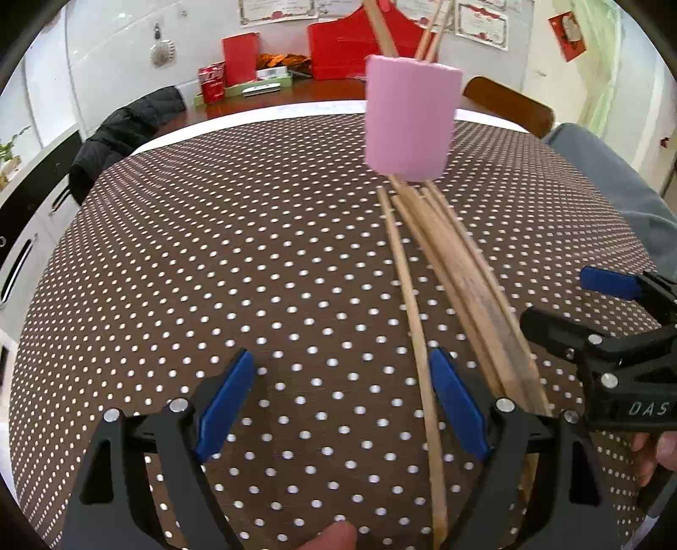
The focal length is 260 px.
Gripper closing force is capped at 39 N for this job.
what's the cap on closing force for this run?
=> The closing force is capped at 39 N.
Of the spot at <543, 196> and the spot at <224, 336>, which lies nearer to the camera?
=> spot at <224, 336>
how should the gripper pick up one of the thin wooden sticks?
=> Gently, across its middle
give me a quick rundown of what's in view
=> A table with a brown polka-dot cover holds a pink cup and several thin wooden sticks. Black gripper jaws with blue pads reach in from the bottom and right, with part of a hand visible at the right edge. Behind the table are red items, a dark padded jacket, a brown chair back and framed certificates on a white wall.
Guess how far the pink cup located at <408, 119> is from the lens. Give it in m. Leave out the unit.
=> 0.17
Give the 3D distance separating the pink cup located at <408, 119> and the spot at <506, 285>. Give it in m. Leave out the unit.
=> 0.15
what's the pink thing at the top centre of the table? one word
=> Cup
Let me know the depth of the spot at <363, 156>. Give it in m. Leave out the unit.
=> 0.24
